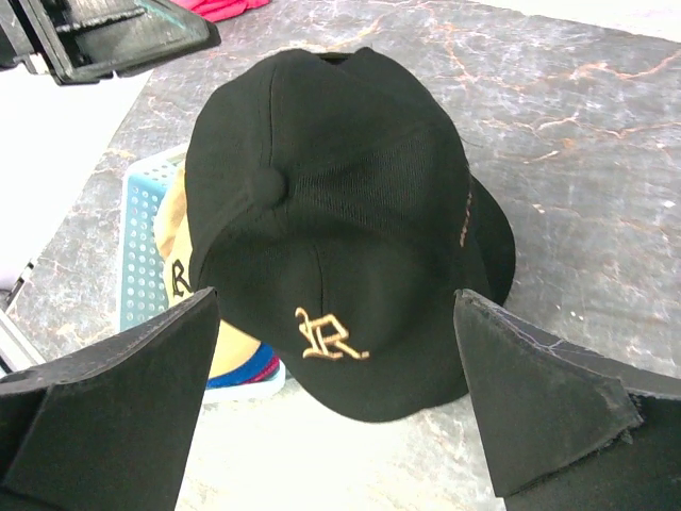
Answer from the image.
Would the black cap at (369, 223) be too far for the gripper if its fingertips can move just 80 mm?
no
are the fingers sitting to the left of the blue fabric at (256, 364)?
no
Which way, up or down in the image, would the black cap at (369, 223) have to slide to end up at the blue fabric at (256, 364)?
down
